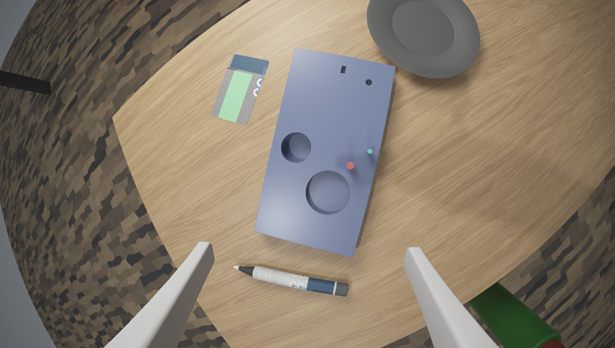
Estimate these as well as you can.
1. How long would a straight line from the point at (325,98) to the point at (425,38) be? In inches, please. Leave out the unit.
6.0
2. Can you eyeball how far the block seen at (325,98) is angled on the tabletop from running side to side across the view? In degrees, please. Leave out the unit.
77
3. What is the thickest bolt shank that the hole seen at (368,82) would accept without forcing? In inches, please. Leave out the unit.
0.3
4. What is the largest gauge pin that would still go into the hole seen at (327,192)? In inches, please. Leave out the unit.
1.8
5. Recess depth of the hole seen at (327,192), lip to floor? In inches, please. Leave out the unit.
0.4
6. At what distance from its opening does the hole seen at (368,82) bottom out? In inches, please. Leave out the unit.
0.3
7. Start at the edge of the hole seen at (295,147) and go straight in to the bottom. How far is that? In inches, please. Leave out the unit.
0.7
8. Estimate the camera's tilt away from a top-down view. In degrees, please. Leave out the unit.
9
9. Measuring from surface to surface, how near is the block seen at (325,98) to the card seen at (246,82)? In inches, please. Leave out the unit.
1.4
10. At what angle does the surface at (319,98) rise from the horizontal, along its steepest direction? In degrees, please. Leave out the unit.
0
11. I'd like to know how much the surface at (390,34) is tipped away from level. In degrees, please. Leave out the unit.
26
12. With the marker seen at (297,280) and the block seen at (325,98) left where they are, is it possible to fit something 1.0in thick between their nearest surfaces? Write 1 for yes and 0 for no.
1
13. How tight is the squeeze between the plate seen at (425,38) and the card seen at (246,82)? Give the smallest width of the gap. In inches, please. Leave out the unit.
5.0
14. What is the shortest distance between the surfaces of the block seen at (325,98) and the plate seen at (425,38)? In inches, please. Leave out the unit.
0.3
